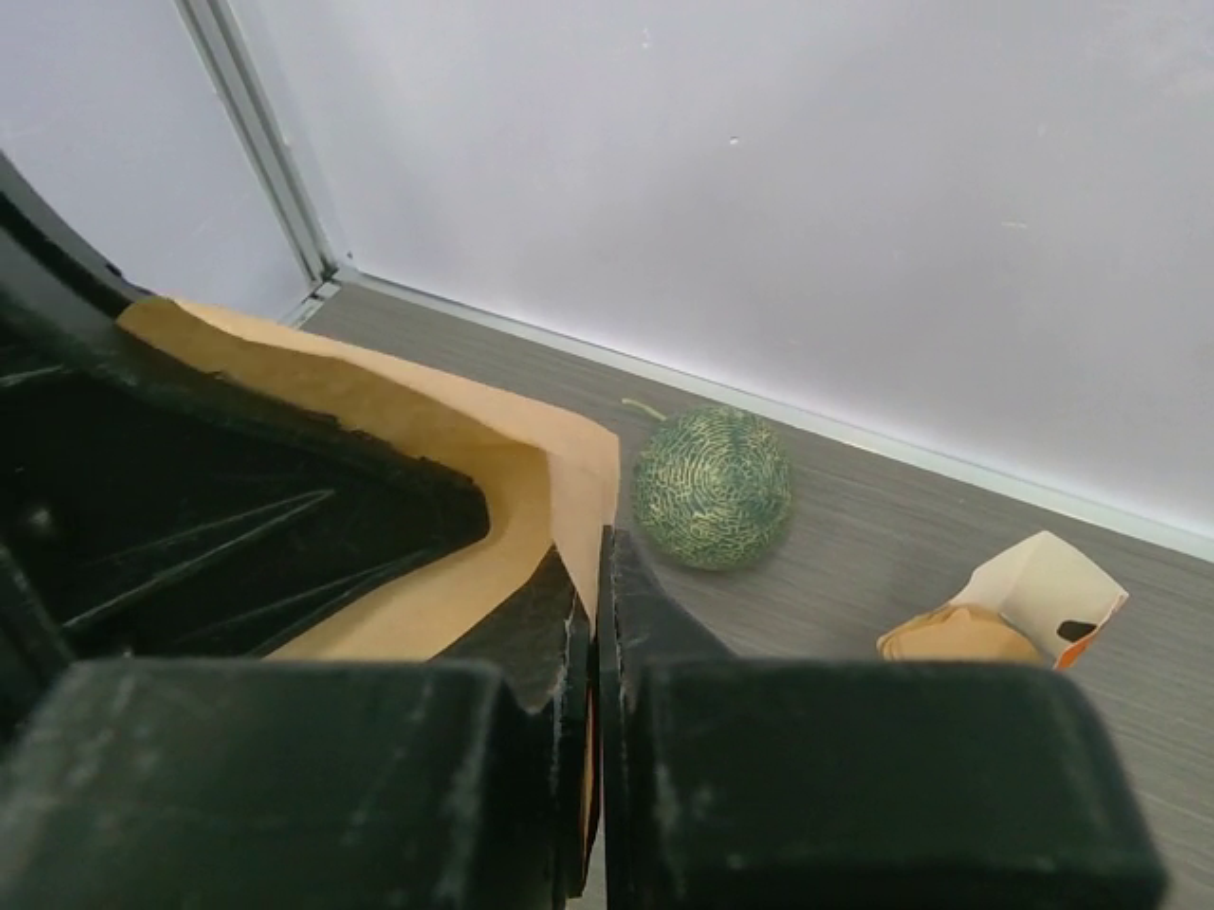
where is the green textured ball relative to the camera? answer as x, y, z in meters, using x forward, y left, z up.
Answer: (0.496, -0.067, -0.014)
